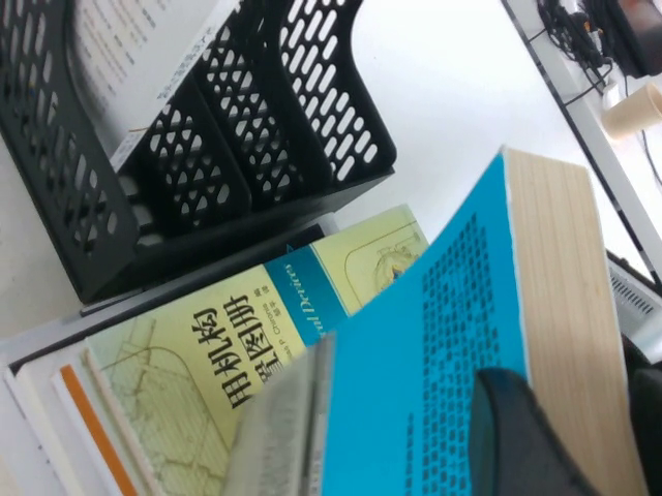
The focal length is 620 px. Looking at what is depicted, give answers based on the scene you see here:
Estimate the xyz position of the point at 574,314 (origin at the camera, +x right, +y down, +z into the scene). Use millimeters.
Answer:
(48, 11, 122)

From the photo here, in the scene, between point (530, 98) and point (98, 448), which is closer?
point (98, 448)

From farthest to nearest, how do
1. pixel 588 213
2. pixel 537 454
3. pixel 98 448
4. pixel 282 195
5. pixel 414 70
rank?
1. pixel 414 70
2. pixel 282 195
3. pixel 98 448
4. pixel 588 213
5. pixel 537 454

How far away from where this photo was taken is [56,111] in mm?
376

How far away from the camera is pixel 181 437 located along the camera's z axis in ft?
1.042

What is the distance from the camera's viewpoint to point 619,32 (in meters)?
1.168

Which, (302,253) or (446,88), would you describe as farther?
(446,88)

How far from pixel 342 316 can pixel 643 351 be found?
0.183 metres

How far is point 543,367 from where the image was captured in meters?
0.114

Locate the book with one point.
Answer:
(434, 352)

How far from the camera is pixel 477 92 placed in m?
0.858

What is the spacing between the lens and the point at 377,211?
643mm

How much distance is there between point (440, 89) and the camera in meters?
0.804

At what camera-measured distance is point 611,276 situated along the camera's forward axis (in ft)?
0.980

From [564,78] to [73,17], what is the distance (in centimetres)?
90.8

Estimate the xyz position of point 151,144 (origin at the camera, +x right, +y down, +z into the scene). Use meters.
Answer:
(-0.132, -0.085, 0.473)

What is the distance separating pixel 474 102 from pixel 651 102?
1.235 feet

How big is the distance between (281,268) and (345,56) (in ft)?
0.699
